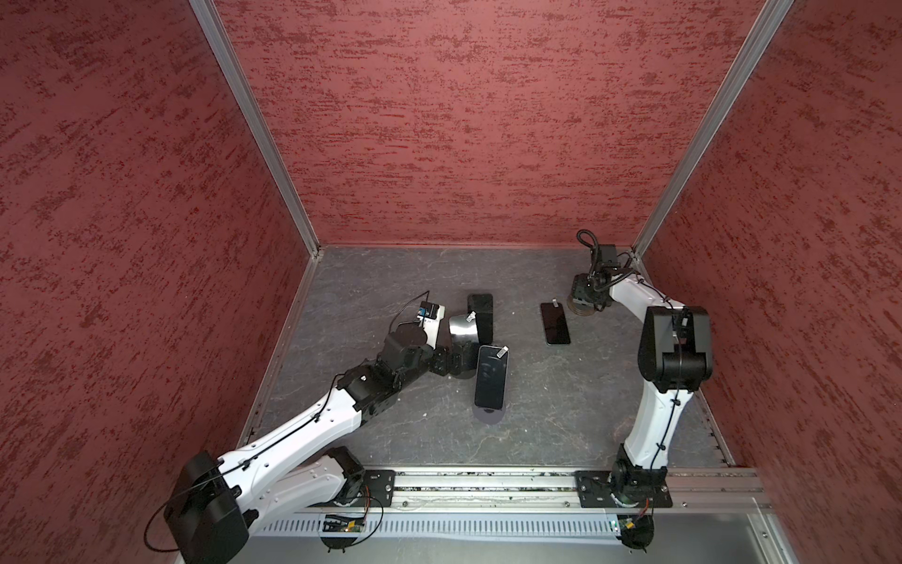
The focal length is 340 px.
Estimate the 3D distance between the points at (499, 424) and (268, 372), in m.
0.676
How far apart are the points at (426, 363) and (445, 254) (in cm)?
61.2
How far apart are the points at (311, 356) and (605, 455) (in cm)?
81.0
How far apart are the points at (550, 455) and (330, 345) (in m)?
0.657
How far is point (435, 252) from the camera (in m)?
1.226
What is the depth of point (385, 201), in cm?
111.2
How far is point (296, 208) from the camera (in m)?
1.105
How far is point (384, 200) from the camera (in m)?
1.105
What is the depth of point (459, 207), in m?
1.122
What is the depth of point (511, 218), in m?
1.161
